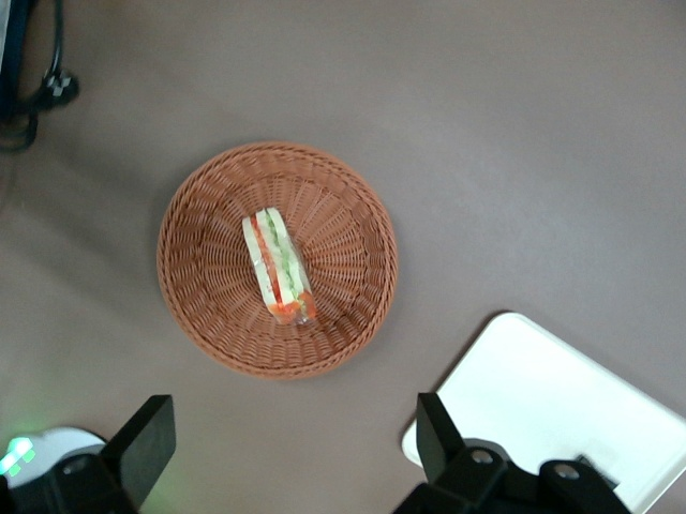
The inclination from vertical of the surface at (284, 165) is 32 deg.
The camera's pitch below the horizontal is 79 deg.
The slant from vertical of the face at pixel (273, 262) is 36 deg.
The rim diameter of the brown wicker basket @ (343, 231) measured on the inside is 27.2 cm.
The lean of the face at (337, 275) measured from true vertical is 85 deg.
